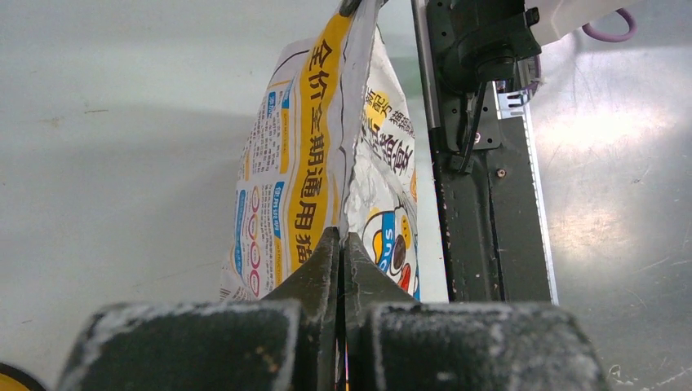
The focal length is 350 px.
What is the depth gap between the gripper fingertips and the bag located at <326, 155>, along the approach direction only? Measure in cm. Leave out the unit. 3.7
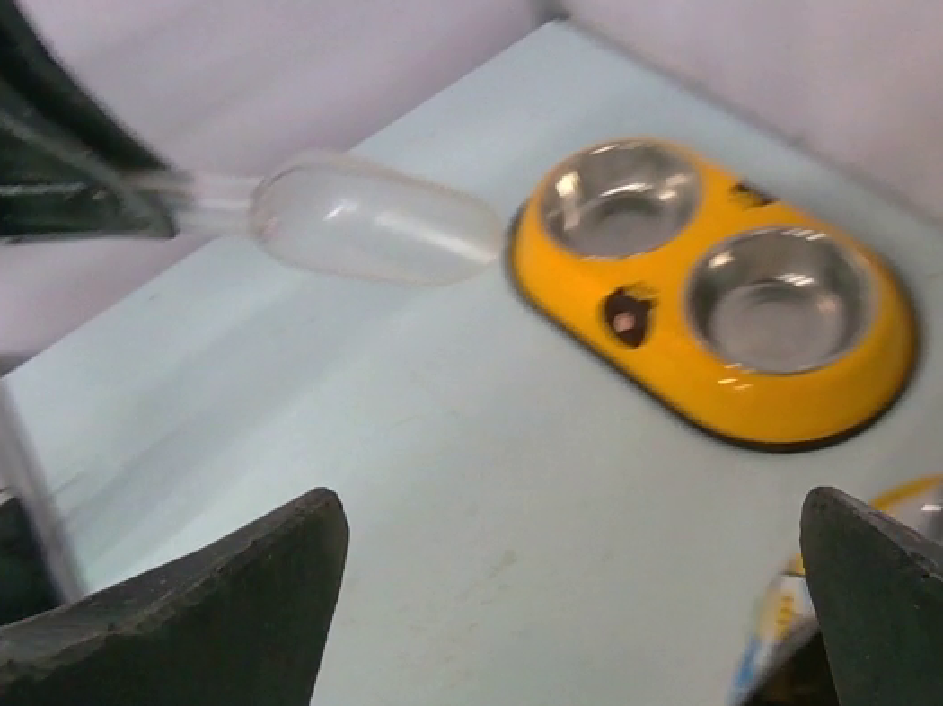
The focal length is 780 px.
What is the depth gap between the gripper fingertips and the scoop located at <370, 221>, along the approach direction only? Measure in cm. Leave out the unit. 22.5
